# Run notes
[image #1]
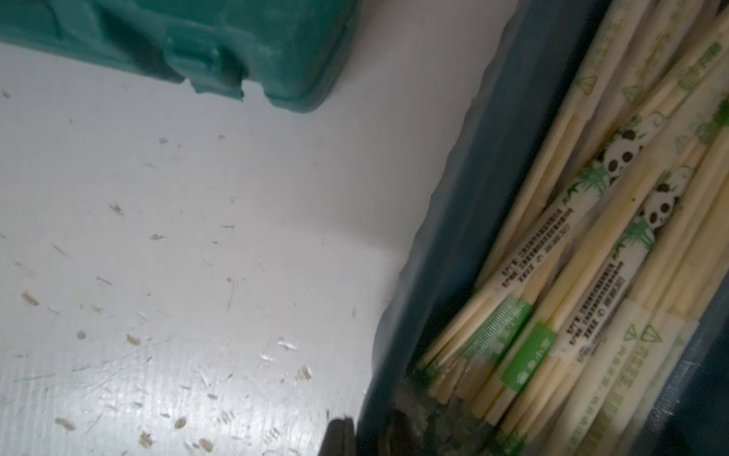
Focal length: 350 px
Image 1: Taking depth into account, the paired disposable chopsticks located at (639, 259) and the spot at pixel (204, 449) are 19.9 centimeters apart.
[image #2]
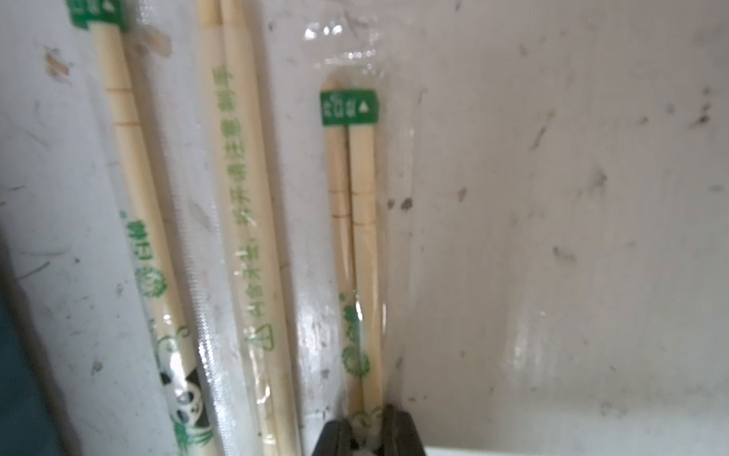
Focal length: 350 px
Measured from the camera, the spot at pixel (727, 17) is 6.4 centimeters away.
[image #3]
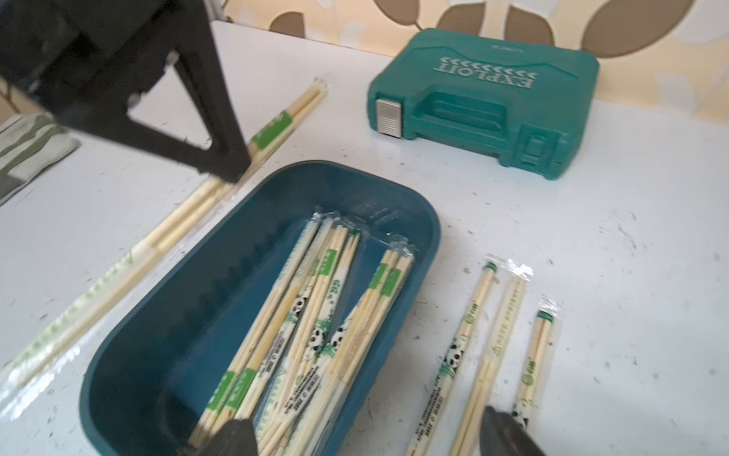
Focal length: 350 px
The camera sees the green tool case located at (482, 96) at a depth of 40.8 centimeters.
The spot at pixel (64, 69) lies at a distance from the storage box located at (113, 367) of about 18.9 centimeters.
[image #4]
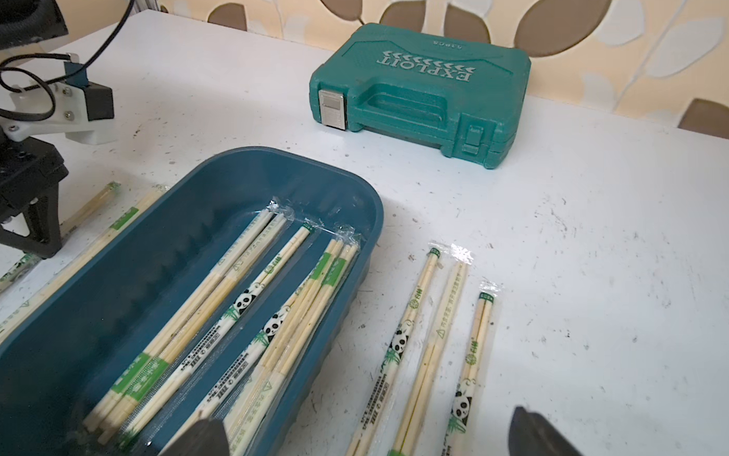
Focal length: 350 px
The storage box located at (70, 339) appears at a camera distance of 22.6 centimeters.
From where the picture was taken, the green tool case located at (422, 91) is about 41.6 centimeters away.
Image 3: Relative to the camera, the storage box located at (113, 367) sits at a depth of 22.3 centimeters.
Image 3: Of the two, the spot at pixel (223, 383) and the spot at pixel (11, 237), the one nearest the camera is the spot at pixel (223, 383).
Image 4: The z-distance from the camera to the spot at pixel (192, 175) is 28.9 centimeters.
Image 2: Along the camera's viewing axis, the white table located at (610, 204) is 7.3 centimeters out.
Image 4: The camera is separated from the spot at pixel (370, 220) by 29.1 centimeters.
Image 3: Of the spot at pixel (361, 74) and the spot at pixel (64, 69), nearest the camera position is the spot at pixel (64, 69).
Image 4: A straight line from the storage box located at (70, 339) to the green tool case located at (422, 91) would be 39.0 centimeters long.
